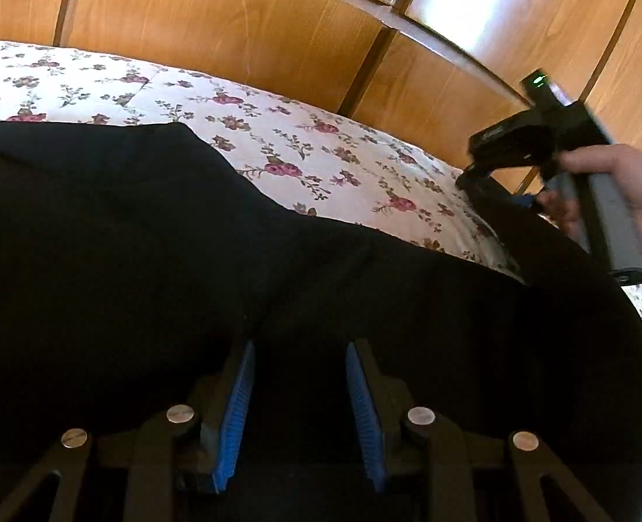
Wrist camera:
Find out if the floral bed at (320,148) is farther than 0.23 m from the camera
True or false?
true
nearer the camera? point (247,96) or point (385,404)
point (385,404)
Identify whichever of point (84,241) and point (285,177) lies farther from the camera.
point (285,177)
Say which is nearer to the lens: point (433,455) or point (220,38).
point (433,455)
